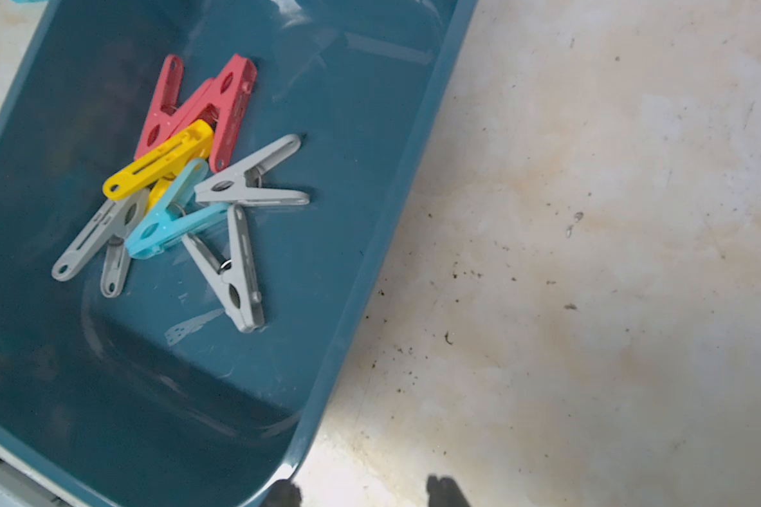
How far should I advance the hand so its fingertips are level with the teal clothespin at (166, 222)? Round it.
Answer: 0.13m.
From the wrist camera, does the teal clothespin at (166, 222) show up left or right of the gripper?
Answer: Left.
